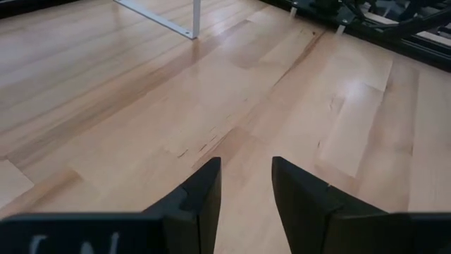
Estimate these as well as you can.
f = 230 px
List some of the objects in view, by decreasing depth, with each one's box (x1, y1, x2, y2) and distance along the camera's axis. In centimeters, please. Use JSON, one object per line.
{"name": "black metal frame", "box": [261, 0, 451, 72], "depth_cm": 45.6}
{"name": "white metal bracket", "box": [114, 0, 201, 40], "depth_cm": 38.1}

